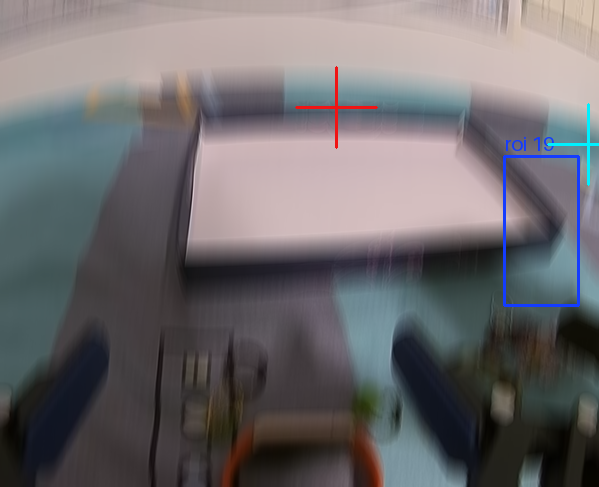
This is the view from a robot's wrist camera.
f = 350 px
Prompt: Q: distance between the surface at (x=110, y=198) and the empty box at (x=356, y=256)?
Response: Around 20.4 centimeters.

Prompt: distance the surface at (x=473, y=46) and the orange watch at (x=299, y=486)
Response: Around 49.7 centimeters.

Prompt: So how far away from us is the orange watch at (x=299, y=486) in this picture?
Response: Around 12.9 centimeters.

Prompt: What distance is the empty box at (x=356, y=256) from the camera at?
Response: Around 20.4 centimeters.

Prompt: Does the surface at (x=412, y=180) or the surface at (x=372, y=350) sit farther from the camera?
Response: The surface at (x=412, y=180).

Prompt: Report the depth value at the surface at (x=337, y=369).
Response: Around 17.6 centimeters.

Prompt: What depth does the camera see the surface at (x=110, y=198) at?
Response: Around 26.3 centimeters.

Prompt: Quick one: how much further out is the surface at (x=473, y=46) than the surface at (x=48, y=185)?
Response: Around 10.1 centimeters.

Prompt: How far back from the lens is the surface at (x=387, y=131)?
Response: Around 35.3 centimeters.

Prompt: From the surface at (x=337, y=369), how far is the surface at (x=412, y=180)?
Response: Around 19.9 centimeters.

